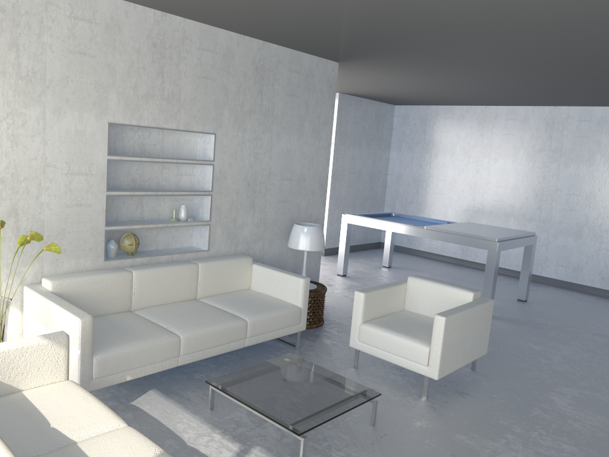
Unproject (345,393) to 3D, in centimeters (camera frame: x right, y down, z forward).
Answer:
(24, 98, 313)

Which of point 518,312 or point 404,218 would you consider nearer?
point 518,312

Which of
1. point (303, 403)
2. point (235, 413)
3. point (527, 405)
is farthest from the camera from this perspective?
point (527, 405)

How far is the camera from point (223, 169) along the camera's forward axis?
176 inches

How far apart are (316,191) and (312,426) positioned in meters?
3.01

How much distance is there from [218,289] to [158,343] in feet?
3.66

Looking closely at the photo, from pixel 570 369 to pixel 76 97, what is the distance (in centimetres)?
430

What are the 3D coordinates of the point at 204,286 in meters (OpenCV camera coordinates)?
(-0.80, 0.46, 4.20)

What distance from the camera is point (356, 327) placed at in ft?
12.9

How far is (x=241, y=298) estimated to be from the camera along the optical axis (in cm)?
423

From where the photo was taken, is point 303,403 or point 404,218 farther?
point 404,218

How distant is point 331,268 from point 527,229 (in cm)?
291

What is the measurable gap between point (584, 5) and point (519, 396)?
2.56 metres

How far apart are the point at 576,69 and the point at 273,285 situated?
10.7 feet

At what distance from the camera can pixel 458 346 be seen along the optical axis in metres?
3.67

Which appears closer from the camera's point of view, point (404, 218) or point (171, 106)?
point (171, 106)

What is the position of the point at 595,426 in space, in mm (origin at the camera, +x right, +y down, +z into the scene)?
(1867, 1275, 3389)

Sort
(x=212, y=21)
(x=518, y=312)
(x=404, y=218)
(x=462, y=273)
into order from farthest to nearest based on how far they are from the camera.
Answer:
(x=462, y=273)
(x=404, y=218)
(x=518, y=312)
(x=212, y=21)

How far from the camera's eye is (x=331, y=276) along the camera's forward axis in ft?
22.6

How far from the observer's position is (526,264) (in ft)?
21.0

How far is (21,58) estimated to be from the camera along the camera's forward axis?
3.19 meters

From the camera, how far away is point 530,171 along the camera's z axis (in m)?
7.60

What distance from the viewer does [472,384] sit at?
12.8 feet
